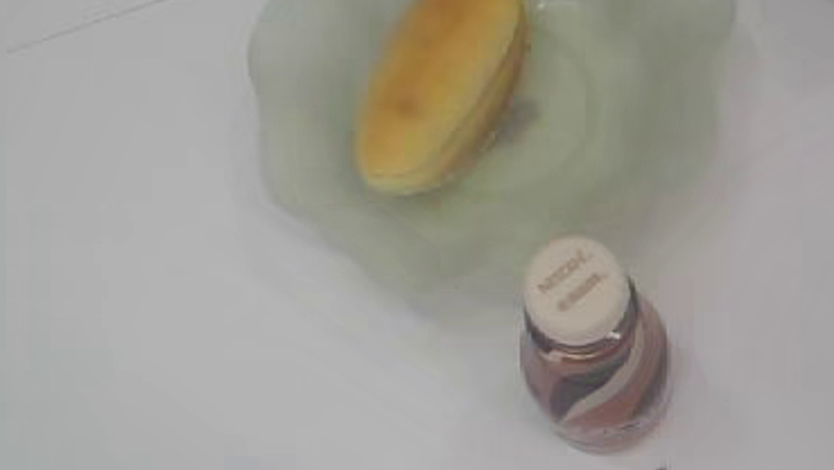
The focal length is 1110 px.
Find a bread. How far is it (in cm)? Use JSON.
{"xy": [444, 80], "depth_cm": 48.2}
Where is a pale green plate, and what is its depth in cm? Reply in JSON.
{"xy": [629, 7], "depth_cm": 52.3}
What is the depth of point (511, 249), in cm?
49.6
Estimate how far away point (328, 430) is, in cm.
51.3
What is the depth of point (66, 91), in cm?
59.8
